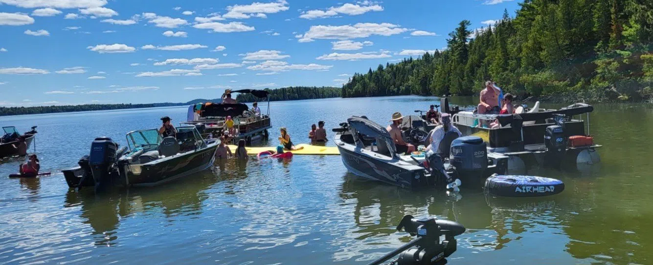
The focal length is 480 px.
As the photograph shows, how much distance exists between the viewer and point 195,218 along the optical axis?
32.2 feet

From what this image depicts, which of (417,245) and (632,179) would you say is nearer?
(417,245)

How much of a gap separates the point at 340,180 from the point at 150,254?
21.0 feet

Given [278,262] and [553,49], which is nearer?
[278,262]

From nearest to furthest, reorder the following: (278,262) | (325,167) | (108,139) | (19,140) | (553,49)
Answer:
(278,262) < (108,139) < (325,167) < (19,140) < (553,49)

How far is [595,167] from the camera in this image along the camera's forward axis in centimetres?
1236

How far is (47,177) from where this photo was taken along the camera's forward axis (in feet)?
54.6

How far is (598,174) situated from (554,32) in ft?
183

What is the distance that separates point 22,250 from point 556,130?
1142 centimetres

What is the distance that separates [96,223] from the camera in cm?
992

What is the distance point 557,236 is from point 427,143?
5.63 metres

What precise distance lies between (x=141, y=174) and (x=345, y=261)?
8.18 m

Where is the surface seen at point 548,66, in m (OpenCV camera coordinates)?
(29.16, -8.69, 63.25)

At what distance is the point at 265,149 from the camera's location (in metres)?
20.2

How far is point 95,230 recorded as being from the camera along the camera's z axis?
30.8 feet

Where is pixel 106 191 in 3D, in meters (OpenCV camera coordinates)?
(-5.93, 1.60, 12.95)

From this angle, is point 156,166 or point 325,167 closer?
point 156,166

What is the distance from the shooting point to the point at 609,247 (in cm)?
670

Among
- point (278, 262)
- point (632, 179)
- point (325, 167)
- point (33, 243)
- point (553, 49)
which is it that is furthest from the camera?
point (553, 49)

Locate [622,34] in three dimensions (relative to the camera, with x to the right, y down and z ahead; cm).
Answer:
(2835, -940, 4597)

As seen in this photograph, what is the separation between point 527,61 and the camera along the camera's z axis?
69688mm

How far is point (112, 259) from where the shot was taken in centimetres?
748

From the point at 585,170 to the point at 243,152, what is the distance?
1178cm
